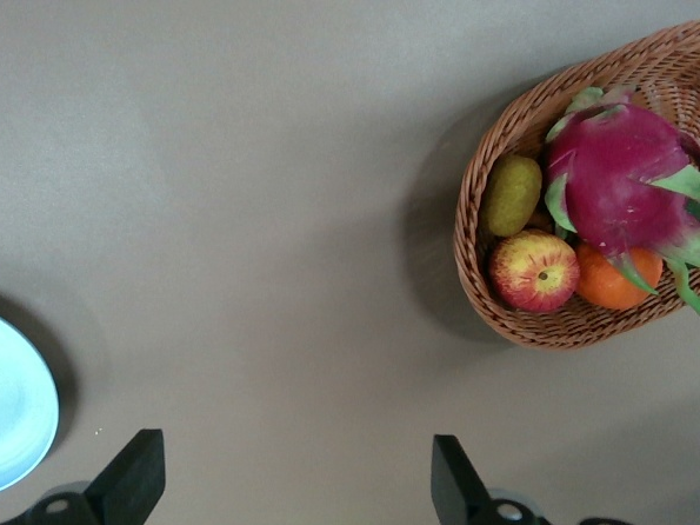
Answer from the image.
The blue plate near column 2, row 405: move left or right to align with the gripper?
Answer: right
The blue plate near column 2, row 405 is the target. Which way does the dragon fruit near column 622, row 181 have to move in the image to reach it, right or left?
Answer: left
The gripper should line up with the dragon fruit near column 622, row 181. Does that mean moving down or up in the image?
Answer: up
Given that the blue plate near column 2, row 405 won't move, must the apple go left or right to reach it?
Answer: left
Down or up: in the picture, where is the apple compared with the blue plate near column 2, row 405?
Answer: up
